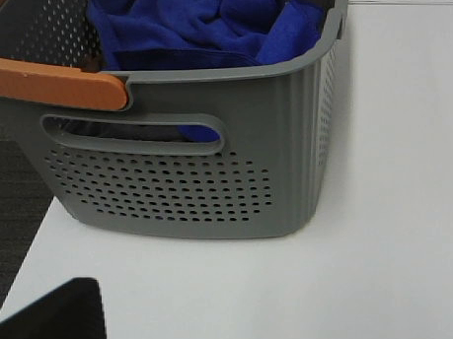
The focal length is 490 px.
For a straight-on approach to the orange handle, shift the end effector 138 millimeters to the left and 26 millimeters up.
The approach-axis offset between the TCP and the grey perforated basket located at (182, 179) is 235 millimeters.
The lateral correction needed for the grey perforated basket is to the left.
